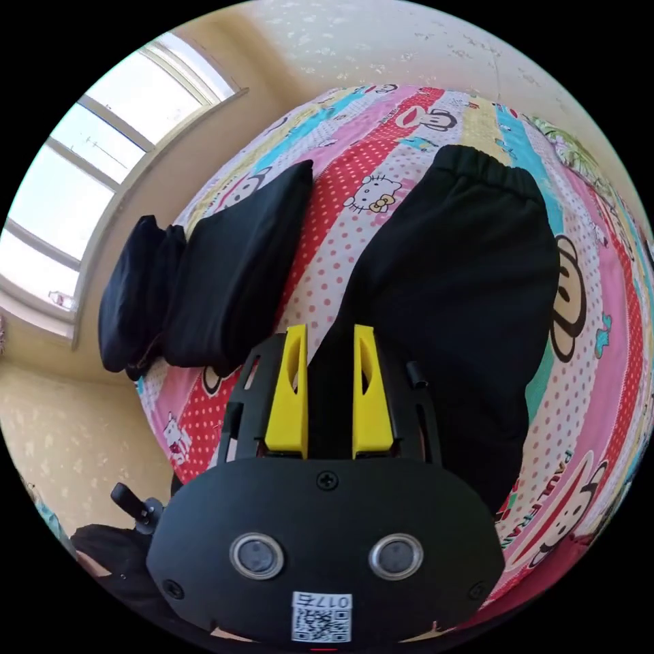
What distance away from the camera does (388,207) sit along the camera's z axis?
19.6 centimetres

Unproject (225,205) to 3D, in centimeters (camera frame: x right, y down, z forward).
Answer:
(-27.0, -33.9, 39.3)

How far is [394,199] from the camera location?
0.197 m

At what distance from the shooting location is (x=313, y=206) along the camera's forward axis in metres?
0.244

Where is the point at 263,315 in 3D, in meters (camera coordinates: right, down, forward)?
(-0.072, -0.022, 0.207)

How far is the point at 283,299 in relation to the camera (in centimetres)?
21.6

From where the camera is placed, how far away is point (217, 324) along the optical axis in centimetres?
19.2

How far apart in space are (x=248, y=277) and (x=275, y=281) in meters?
0.031

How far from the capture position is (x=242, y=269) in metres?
0.194

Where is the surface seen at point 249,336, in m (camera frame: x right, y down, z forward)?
(-0.088, 0.001, 0.204)

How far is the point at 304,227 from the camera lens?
9.27 inches

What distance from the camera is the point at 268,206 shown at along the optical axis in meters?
0.222

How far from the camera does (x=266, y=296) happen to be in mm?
206
